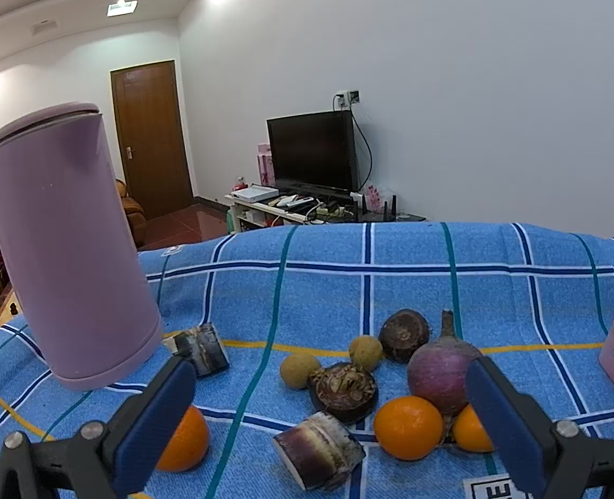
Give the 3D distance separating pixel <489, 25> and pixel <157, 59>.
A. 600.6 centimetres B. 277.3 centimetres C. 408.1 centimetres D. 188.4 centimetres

C

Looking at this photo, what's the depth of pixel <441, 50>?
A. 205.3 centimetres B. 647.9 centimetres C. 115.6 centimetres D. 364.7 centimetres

C

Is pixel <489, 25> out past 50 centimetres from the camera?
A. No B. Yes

B

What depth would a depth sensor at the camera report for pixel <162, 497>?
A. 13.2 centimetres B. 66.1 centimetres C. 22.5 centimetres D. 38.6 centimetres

A

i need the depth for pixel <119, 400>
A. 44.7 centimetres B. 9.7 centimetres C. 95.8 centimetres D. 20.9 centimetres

D

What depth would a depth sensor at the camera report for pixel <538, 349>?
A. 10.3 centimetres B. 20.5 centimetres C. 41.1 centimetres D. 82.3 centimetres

B

